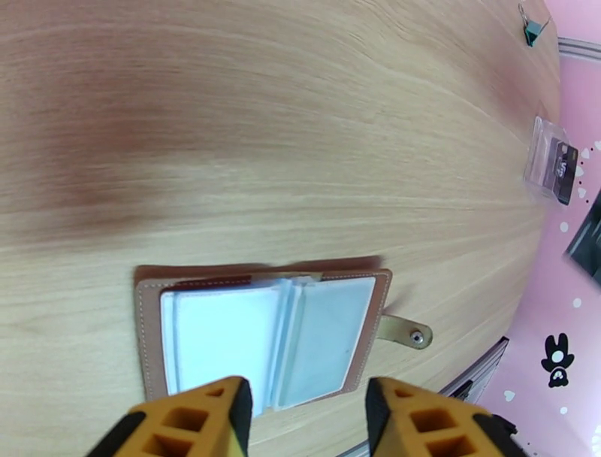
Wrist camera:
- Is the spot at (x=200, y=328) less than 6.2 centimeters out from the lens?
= No.
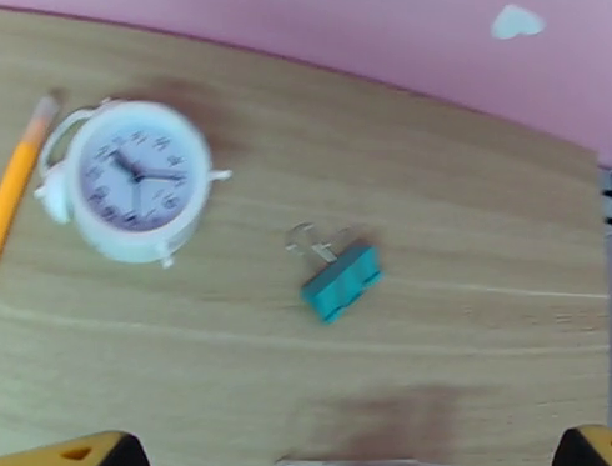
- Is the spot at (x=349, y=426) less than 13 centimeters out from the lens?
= No.
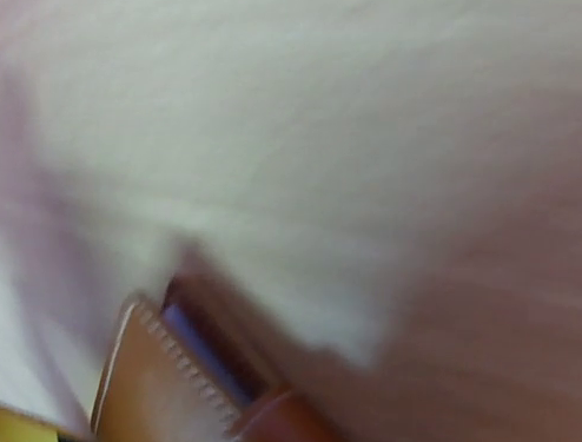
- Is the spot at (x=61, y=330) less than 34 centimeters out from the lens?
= Yes.
